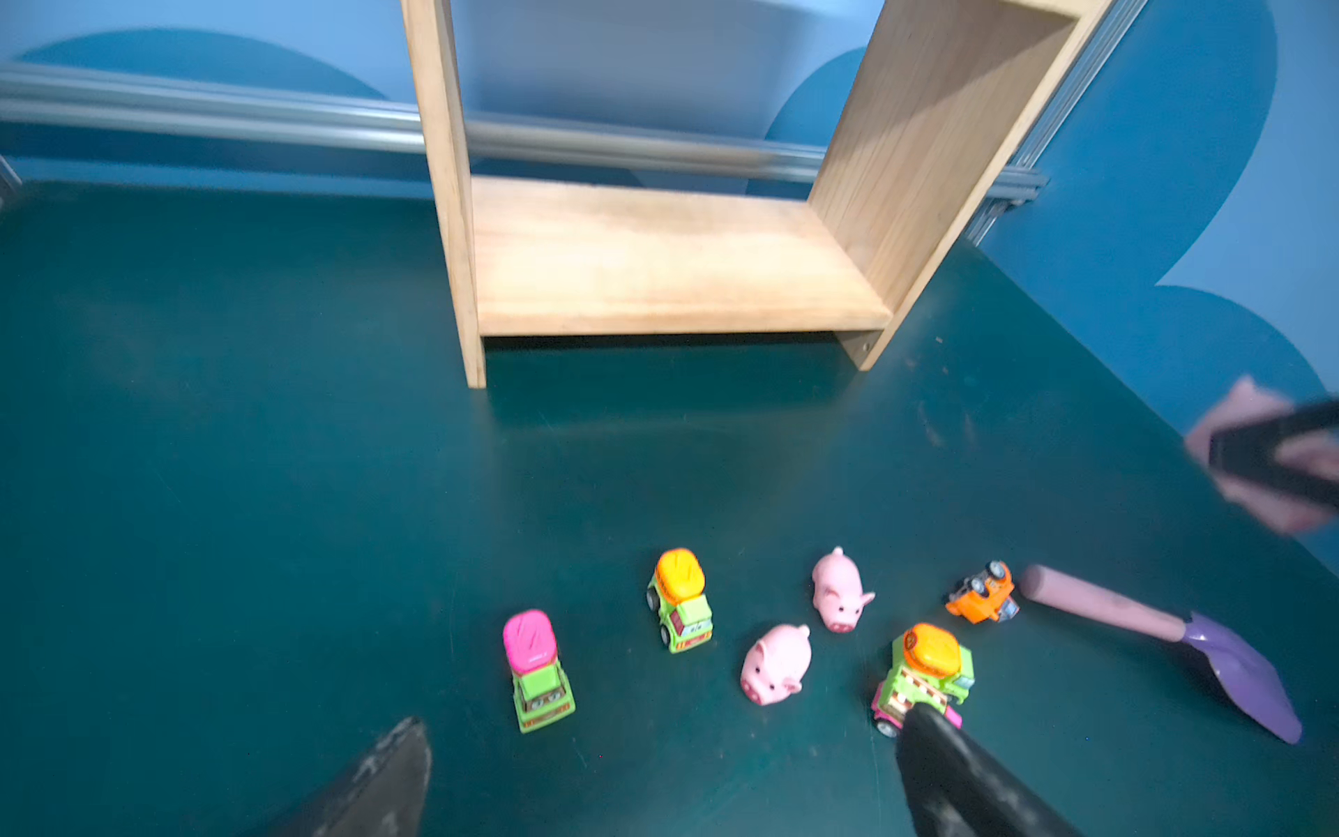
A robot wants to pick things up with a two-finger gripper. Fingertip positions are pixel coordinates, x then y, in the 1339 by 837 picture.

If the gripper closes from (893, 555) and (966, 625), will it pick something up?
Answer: No

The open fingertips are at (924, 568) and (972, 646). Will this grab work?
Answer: No

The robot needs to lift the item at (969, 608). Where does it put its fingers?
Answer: [[956, 562], [1001, 640]]

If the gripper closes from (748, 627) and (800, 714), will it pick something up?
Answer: Yes

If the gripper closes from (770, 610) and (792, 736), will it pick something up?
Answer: Yes

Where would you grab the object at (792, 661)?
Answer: [[746, 626], [803, 713]]

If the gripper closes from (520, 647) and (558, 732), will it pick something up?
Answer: No

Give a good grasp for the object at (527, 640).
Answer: [[492, 691], [579, 656]]

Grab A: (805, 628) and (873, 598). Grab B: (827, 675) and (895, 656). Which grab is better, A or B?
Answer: A

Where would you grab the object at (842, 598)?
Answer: [[804, 557], [863, 637]]

